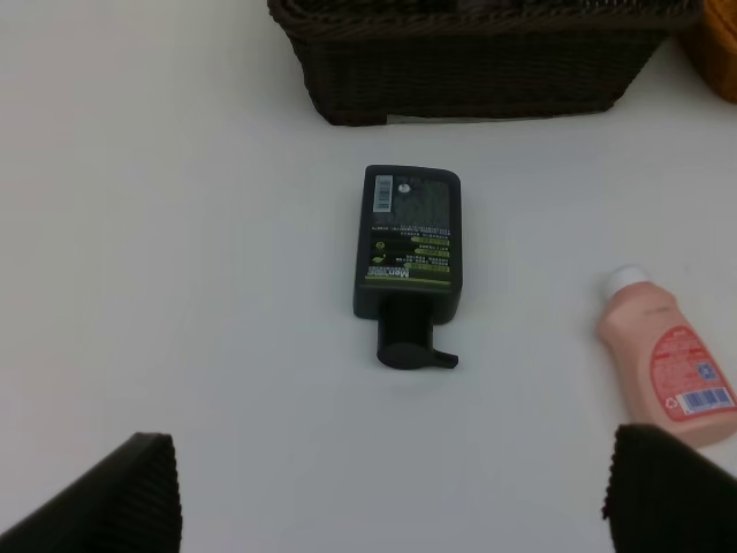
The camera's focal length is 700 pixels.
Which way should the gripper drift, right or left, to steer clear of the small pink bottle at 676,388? left
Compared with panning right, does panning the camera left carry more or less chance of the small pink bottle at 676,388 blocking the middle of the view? less
